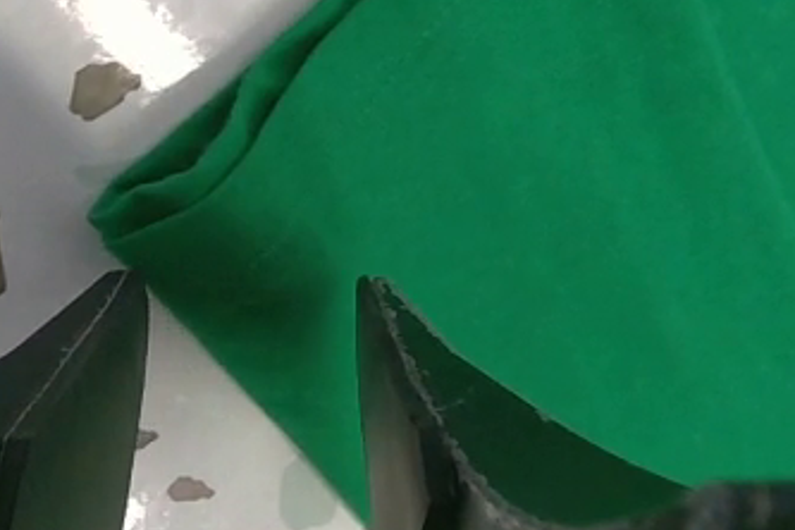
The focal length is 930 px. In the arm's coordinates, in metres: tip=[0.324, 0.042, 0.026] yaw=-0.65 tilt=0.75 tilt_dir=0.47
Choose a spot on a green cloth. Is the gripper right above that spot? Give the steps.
Green cloth: pixel (674, 111)
Spot straight below the gripper: (220, 272)
Gap right in the picture ≈ 0.100 m
Gap up in the picture ≈ 0.023 m
Picture right, in the arm's axes = (cos(yaw), sin(yaw)) = (cos(-0.65), sin(-0.65)) = (0.796, -0.605)
Picture up, in the arm's axes = (-sin(yaw), cos(yaw)) = (0.605, 0.796)
Move = gap right × picture right + gap up × picture up = 0.100 × (0.796, -0.605) + 0.023 × (0.605, 0.796) = (0.094, -0.042) m
Goal = tip + move = (0.324, 0.042) + (0.094, -0.042) = (0.418, 0.000) m
Distance to move = √(0.094² + (-0.042)²) = 0.103 m
Lined up (within 0.02 m)? 0.103 ≥ 0.02, so no
